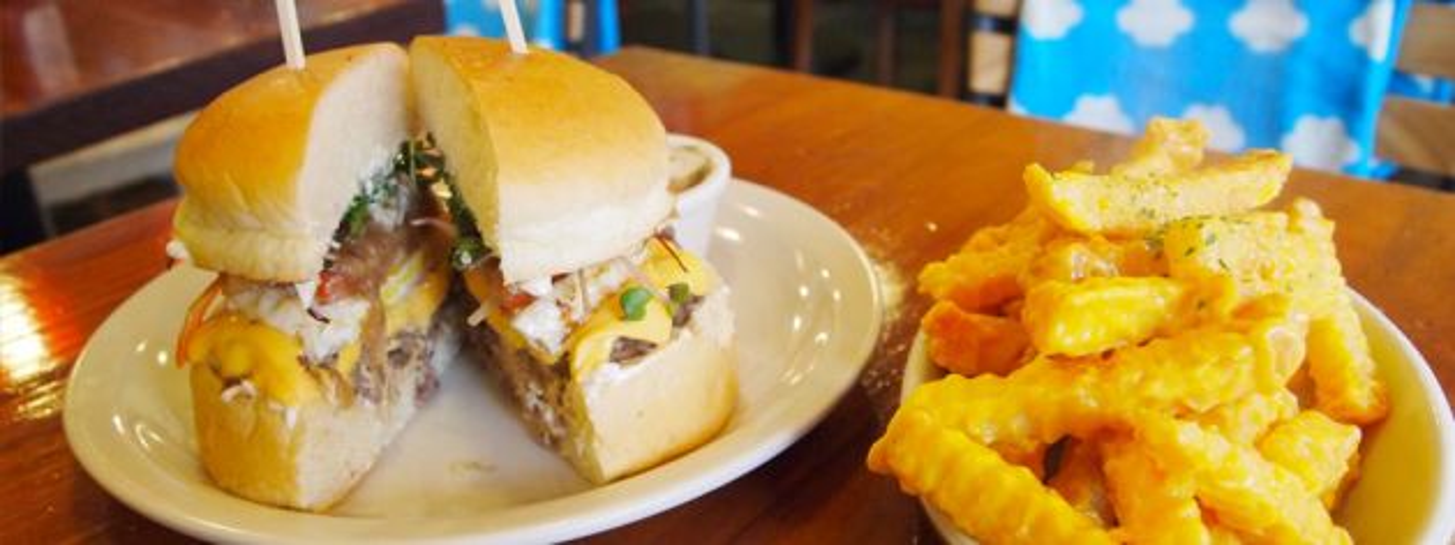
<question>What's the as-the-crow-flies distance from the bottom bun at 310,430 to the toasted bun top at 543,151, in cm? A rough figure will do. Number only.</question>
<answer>9</answer>
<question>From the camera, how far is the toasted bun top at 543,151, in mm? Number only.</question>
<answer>417</answer>
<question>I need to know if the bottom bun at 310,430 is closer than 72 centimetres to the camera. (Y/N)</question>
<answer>Y</answer>
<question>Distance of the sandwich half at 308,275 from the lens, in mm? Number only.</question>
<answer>428</answer>
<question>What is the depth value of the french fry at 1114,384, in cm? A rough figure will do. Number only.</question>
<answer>33</answer>
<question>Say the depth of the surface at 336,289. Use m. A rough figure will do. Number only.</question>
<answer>0.45</answer>
